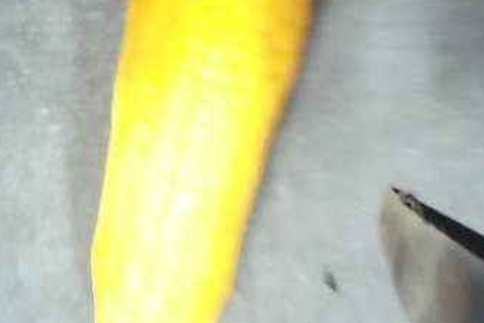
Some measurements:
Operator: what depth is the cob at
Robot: About 15.9 cm
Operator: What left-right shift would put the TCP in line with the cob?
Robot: Right: 0.6 cm
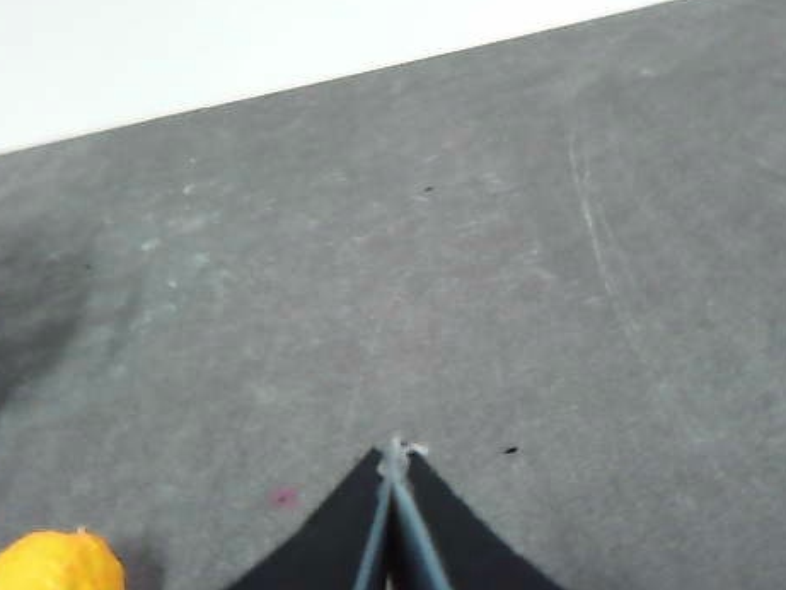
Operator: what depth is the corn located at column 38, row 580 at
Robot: About 22.8 cm
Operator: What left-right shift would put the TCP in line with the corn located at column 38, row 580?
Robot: Left: 10.7 cm
